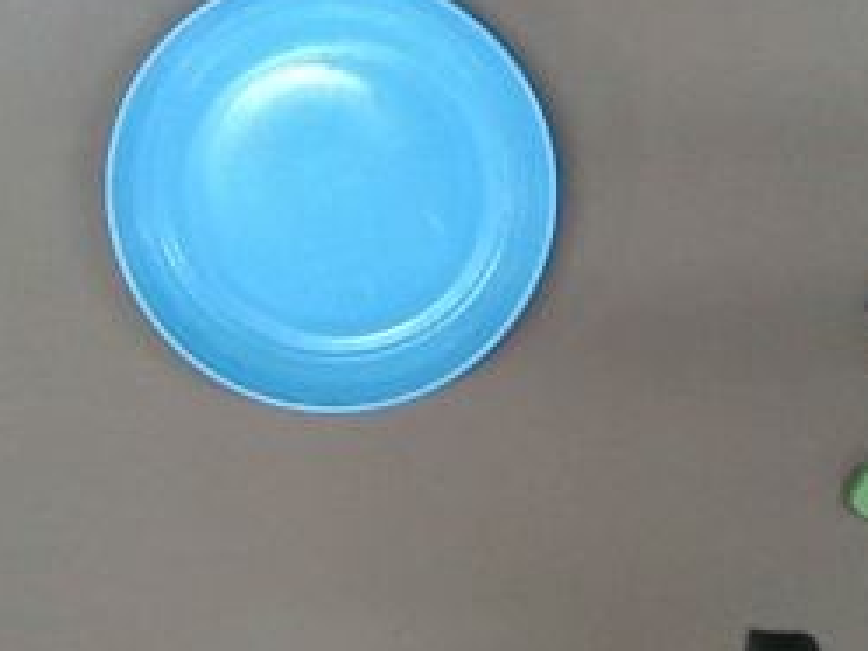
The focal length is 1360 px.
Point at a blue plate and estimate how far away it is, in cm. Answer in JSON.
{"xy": [334, 162], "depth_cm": 62.0}
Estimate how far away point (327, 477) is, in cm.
64.7
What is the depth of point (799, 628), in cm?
65.8
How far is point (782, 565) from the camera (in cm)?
65.3
